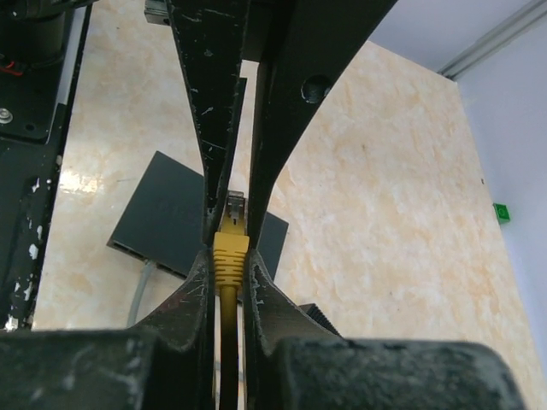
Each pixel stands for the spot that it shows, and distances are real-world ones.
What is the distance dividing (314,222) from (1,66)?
0.358m

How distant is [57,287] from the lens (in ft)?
0.934

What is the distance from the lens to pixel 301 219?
0.448 metres

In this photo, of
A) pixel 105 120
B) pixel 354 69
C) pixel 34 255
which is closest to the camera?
pixel 34 255

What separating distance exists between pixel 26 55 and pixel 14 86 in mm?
29

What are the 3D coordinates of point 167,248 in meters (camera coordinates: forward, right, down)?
(0.321, -0.094, 0.038)

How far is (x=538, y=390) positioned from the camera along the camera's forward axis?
22.68 inches

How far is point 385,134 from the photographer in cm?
60.3

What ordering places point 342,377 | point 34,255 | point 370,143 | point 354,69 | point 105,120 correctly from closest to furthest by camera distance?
point 342,377, point 34,255, point 105,120, point 370,143, point 354,69

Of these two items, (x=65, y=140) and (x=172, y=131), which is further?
(x=172, y=131)

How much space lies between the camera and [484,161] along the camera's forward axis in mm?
756

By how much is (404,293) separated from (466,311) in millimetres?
126

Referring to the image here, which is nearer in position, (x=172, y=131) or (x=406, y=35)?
(x=172, y=131)

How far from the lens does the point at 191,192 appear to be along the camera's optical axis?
0.353 m

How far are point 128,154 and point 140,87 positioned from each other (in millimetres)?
85

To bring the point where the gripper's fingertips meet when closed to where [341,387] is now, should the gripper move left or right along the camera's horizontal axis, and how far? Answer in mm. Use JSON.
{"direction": "right", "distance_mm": 22}

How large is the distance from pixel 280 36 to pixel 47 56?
1.063ft

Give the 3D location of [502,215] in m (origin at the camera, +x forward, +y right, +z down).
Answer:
(0.701, 0.414, 0.019)

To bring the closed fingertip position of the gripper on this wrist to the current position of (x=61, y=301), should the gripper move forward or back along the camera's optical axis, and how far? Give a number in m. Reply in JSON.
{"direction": "forward", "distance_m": 0.135}

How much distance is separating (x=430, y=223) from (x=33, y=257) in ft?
1.720

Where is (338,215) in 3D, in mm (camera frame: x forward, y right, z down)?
(484, 83, 14)

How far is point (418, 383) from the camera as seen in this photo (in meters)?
0.032

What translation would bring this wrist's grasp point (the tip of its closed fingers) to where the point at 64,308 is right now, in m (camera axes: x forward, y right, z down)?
(0.134, -0.152, 0.062)

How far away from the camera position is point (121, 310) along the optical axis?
0.306 metres

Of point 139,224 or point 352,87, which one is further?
point 352,87

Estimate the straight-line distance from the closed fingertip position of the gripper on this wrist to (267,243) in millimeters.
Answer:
232

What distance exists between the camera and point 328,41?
0.089m
